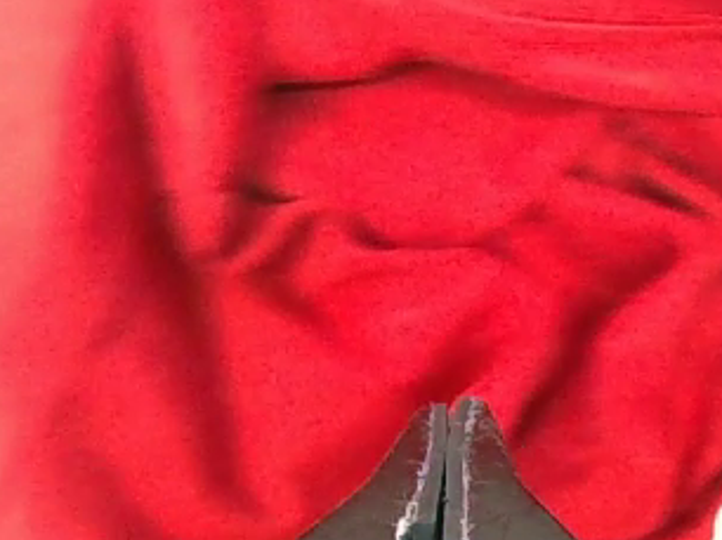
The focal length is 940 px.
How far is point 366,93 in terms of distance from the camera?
0.700 feet

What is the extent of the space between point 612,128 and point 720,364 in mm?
65

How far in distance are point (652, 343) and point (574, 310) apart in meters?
0.020

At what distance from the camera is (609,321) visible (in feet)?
0.686

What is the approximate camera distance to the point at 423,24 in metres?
0.187

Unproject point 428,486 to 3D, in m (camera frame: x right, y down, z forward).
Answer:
(0.008, 0.025, 0.105)

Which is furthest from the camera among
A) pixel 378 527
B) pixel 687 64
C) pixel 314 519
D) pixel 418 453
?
pixel 314 519

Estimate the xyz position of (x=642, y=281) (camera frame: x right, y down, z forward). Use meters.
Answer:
(0.064, 0.003, 0.207)

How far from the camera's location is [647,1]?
0.564 ft

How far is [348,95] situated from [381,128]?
0.011 m

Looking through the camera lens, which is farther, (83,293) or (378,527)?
(83,293)

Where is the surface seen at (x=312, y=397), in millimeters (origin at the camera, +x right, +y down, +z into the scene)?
(-10, 27, 203)

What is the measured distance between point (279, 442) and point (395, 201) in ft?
0.187

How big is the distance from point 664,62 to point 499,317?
67mm

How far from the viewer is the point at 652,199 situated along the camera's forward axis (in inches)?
8.05

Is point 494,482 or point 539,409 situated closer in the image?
point 494,482

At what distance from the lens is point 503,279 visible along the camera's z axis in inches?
8.27

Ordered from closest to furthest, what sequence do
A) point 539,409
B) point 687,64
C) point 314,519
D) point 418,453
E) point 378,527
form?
point 378,527 → point 418,453 → point 687,64 → point 314,519 → point 539,409

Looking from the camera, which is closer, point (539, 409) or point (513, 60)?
point (513, 60)

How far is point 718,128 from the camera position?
18.5 centimetres

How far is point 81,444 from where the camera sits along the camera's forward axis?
0.194 m

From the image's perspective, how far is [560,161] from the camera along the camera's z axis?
0.210 m

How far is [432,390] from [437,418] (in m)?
0.071
